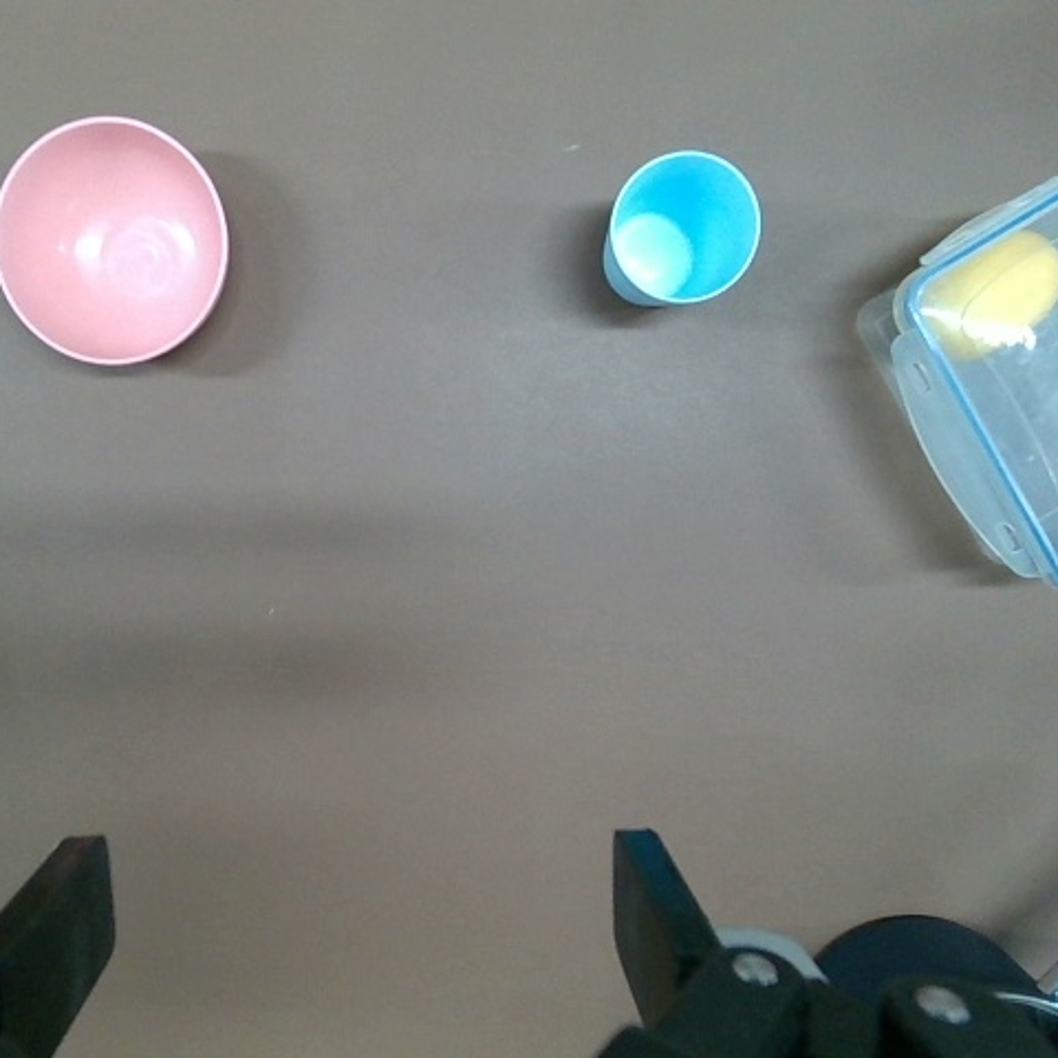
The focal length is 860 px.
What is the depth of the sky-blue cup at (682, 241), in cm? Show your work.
Physical span ≈ 8.7 cm
Opposite edges: (682, 153), (682, 305)
Span in pixels = 305 - 153 = 152 px
Distance = focal length · physical span / span in pixels = 860 · 8.7 / 152 = 49.2 cm
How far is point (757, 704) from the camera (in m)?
0.547
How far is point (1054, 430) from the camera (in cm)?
47.3
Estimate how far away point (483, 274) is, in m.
0.520
